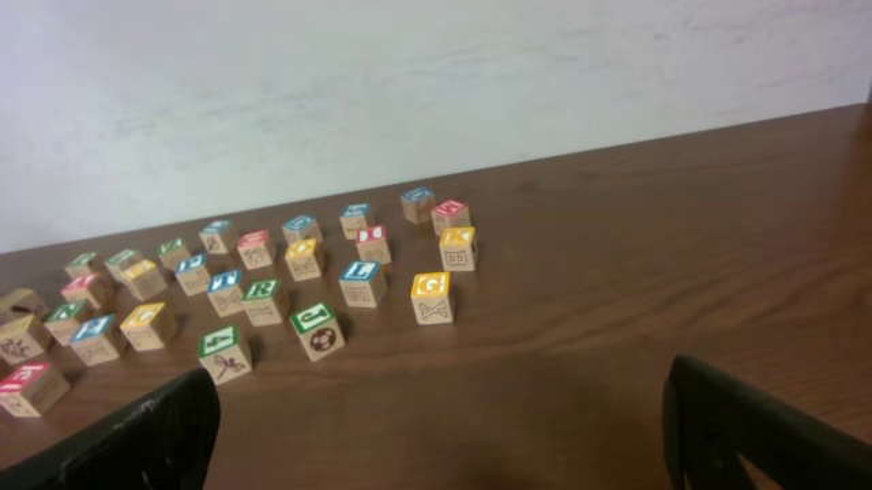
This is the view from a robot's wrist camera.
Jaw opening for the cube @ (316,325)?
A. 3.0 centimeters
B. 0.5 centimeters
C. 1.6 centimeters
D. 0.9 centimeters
A. 3.0 centimeters
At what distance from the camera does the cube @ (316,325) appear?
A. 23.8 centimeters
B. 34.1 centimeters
B. 34.1 centimeters
